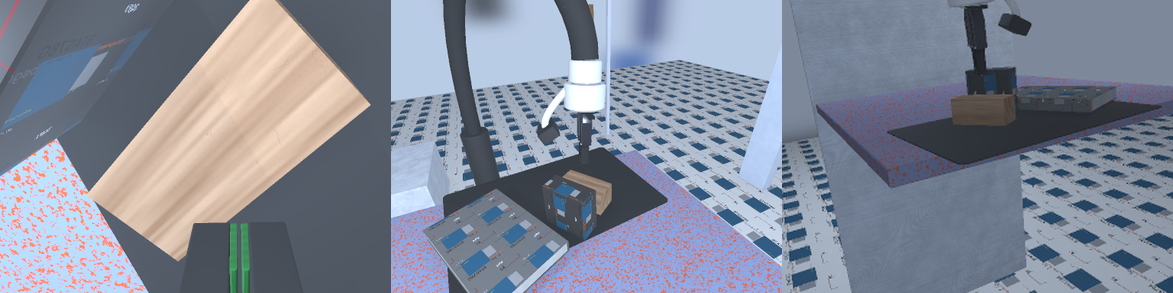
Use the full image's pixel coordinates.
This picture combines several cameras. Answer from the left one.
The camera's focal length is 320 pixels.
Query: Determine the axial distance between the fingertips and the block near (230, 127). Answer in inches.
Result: Around 1.8 inches
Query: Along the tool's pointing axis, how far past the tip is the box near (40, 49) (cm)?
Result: Around 1.6 centimeters
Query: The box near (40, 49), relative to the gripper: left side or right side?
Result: Left
